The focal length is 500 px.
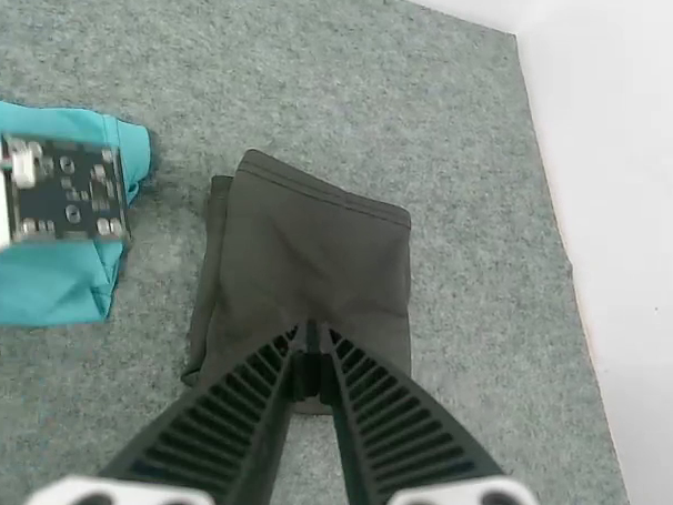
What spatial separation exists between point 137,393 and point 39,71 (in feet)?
0.76

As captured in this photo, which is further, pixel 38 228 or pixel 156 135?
pixel 156 135

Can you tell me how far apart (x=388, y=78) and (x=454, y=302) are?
232mm

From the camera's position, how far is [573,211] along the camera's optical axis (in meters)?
0.53

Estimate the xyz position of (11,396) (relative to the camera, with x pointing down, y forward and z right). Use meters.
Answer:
(0.082, 0.289, -0.184)

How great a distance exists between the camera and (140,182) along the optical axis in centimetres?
36.0

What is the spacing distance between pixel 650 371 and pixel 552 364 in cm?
8.4

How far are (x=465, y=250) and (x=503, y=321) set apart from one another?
75 mm

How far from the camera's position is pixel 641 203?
46.4 centimetres

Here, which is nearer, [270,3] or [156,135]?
[156,135]

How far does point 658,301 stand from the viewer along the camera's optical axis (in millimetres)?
447

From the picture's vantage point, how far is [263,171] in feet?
1.22

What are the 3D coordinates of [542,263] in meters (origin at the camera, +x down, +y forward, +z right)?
(0.011, 0.510, 0.212)

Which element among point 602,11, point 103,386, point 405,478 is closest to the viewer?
point 405,478

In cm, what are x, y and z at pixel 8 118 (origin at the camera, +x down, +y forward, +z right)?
(-8.4, 32.0, -20.5)

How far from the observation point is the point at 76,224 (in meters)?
0.18

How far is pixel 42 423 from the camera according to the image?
291mm

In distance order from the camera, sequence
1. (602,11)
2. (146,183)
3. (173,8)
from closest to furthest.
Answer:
(146,183)
(173,8)
(602,11)

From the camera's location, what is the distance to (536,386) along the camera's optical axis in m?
0.46

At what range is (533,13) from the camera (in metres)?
0.58

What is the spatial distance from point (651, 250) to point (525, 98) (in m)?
0.23

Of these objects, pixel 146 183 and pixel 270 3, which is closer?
pixel 146 183

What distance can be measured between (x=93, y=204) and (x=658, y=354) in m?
0.47
